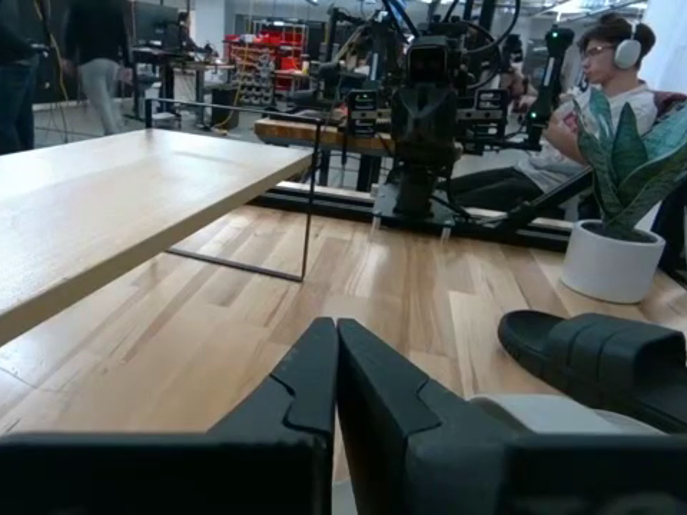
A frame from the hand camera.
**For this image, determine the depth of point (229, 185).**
about 33 centimetres

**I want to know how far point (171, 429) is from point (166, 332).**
about 12 centimetres

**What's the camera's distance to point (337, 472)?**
about 29 centimetres

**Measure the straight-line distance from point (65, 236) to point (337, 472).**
about 21 centimetres

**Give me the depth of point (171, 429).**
about 30 centimetres

